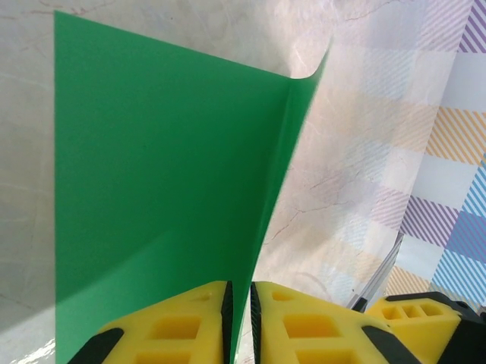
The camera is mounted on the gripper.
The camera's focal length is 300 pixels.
alignment offset from the tool axis to the paper at pixel (152, 167) (centimeters; positive means right and down):
-2.8, -3.5
range to the paper at pixel (152, 167) (centimeters):
9.4
